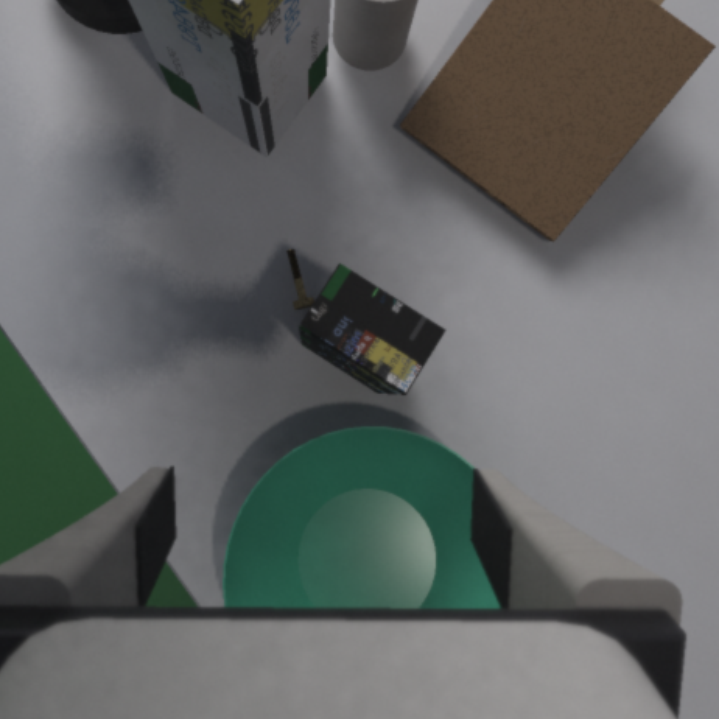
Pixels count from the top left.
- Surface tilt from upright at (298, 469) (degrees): 41
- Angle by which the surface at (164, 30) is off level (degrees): 90
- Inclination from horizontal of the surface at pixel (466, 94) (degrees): 17
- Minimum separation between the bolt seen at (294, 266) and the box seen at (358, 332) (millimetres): 6
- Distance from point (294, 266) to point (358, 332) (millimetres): 120
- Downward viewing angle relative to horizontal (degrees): 85
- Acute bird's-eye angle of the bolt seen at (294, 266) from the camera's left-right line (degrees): 76
